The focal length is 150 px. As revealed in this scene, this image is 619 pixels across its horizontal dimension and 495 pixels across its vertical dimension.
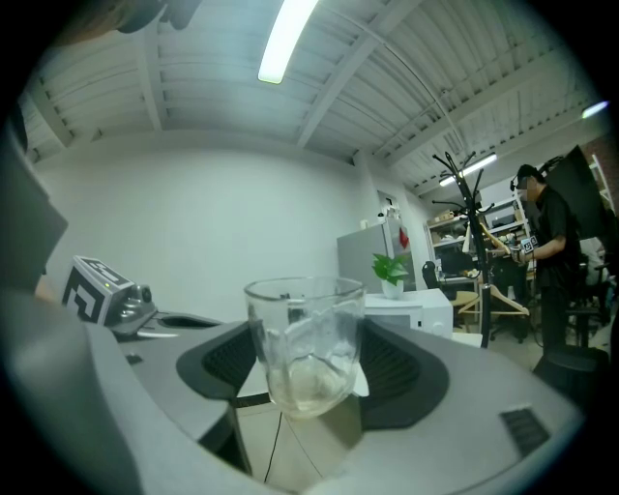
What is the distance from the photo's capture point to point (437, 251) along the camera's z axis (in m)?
2.452

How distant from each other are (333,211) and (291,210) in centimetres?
49.1

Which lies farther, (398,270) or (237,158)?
(237,158)

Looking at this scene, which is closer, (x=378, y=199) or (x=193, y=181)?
(x=193, y=181)

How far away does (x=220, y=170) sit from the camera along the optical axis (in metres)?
1.142

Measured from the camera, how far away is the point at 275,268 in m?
1.182

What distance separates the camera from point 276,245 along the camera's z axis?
122.8cm

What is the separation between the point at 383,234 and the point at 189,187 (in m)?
1.642

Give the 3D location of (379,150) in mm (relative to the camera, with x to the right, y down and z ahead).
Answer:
(1067, -1470, 1861)

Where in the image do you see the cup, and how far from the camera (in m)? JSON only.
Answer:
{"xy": [308, 344], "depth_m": 0.058}

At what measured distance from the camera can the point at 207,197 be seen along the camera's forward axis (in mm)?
1054

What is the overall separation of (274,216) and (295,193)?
34.8 centimetres

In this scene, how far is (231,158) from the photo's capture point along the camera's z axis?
3.984 ft

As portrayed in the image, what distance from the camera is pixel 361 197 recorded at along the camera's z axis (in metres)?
1.869

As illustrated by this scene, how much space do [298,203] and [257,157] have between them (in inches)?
26.29

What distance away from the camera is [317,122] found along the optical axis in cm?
126.7

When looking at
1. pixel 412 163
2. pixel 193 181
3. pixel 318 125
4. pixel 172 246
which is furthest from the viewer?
pixel 412 163

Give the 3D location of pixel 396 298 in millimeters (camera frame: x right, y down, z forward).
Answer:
(359, 213, 536)
